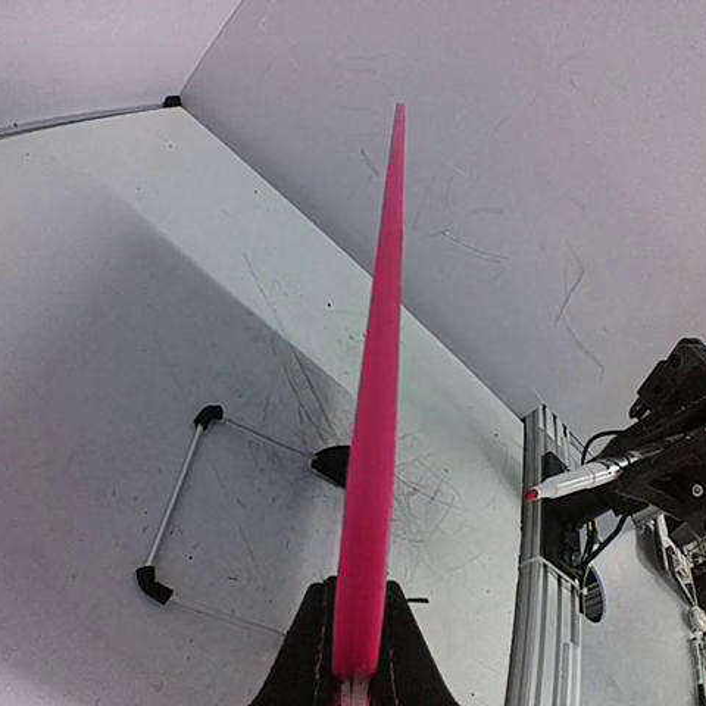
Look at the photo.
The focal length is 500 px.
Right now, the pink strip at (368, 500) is 1.5 in from the gripper tips.
